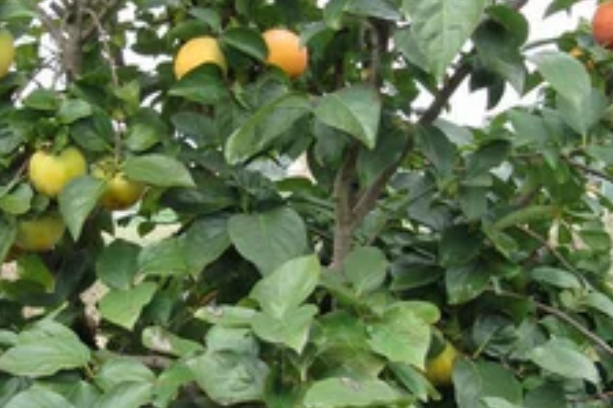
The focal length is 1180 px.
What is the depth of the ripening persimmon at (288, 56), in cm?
144.5
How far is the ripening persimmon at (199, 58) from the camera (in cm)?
146.4
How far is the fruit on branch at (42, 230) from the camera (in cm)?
141.0
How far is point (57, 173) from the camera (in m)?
1.367
